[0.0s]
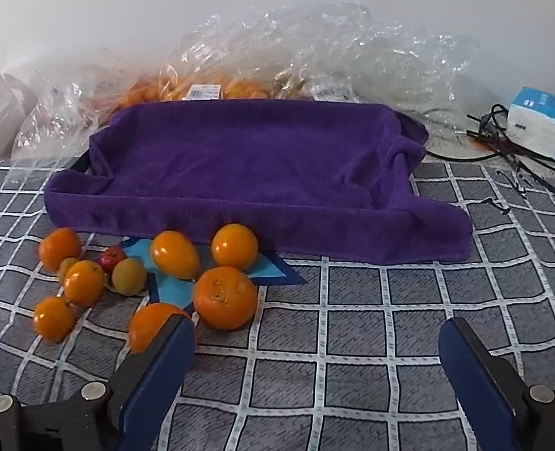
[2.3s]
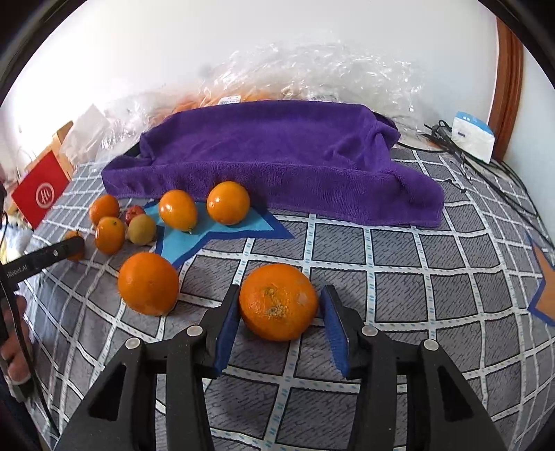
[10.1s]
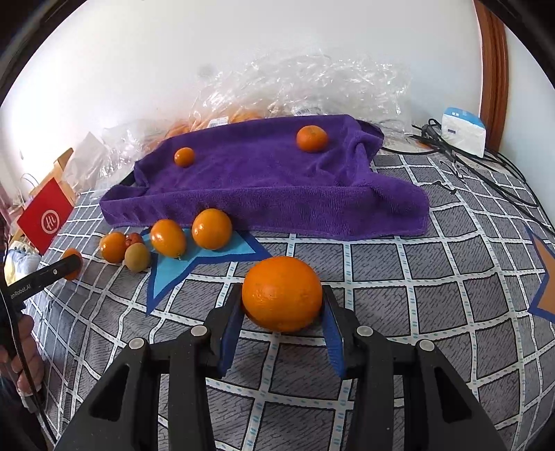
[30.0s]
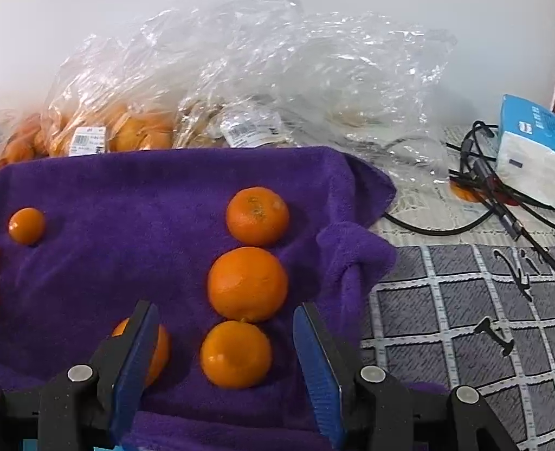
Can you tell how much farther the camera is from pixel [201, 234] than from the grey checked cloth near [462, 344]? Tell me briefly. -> 2.6 inches farther.
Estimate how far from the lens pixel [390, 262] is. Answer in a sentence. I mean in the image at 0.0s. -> Pixel [390, 262] sits about 9.8 inches away.
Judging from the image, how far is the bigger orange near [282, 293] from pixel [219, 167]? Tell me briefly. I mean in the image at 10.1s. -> Estimated: 8.9 inches.
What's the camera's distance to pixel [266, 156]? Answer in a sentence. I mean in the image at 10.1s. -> It's roughly 10.6 inches from the lens.
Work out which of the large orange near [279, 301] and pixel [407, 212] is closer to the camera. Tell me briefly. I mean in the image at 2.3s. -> The large orange near [279, 301], I think.
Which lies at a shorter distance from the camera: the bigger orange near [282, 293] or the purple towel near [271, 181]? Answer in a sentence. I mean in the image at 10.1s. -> The bigger orange is in front.
